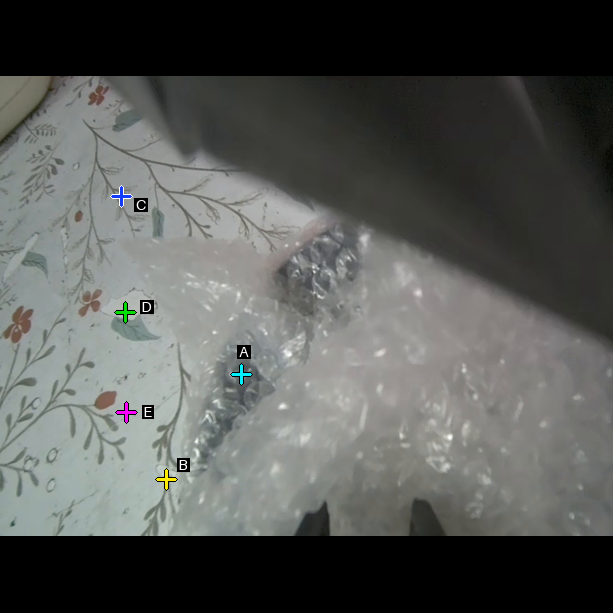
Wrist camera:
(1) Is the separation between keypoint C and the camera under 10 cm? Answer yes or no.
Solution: No
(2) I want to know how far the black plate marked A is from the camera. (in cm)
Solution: Approx. 15.3 cm
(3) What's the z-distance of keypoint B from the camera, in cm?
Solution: Approx. 15.2 cm
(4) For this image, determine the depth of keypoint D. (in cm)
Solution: Approx. 19.7 cm
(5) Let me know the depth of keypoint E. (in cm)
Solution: Approx. 17.3 cm
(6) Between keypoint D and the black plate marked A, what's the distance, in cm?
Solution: Approx. 7.9 cm
